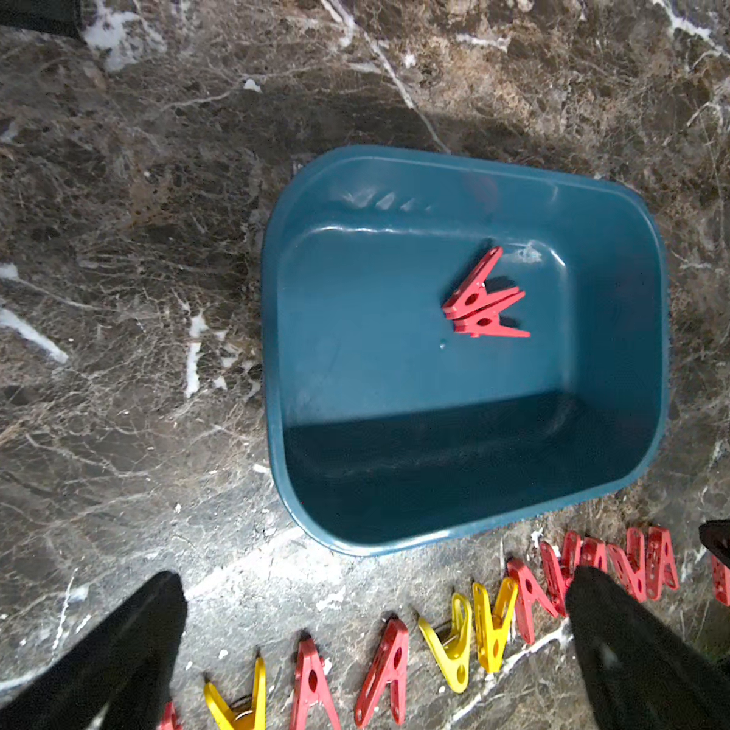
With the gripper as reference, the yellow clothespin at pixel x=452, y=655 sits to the right.
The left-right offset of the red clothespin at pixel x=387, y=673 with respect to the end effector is 10 millimeters right.
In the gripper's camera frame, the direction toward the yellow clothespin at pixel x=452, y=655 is down.
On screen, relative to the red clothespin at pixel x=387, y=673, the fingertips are higher.
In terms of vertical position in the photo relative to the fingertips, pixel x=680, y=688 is further down.
